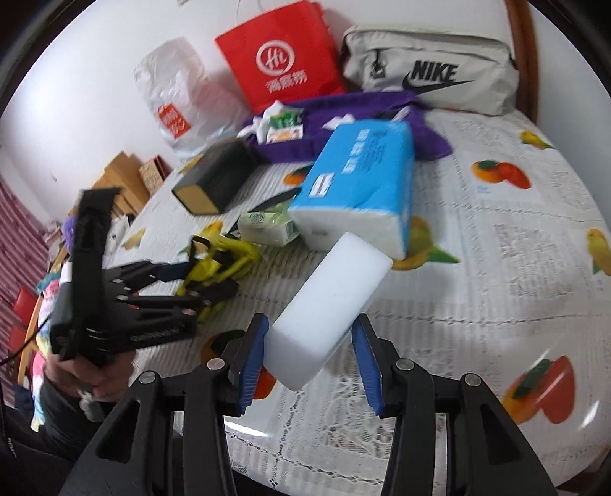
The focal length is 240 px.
In a depth visualization where nearer surfaces are drawn brighter, which would appear darker, the white sponge block at (312, 326) or the blue tissue pack?
A. the white sponge block
B. the blue tissue pack
B
Would the white sponge block at (312, 326) take up more of the picture if it were relocated to the blue tissue pack's position?
A. yes
B. no
B
